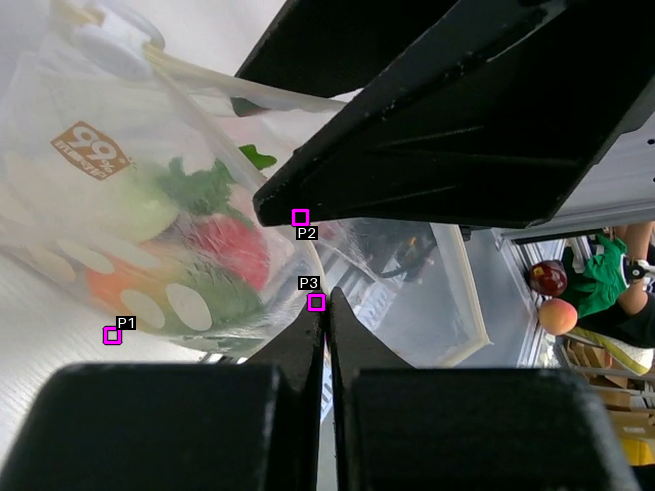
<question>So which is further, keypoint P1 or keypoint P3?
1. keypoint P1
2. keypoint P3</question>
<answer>1.</answer>
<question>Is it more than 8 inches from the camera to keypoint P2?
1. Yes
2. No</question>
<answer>2.</answer>
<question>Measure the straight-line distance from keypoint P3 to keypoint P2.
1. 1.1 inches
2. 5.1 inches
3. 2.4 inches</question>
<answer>1.</answer>
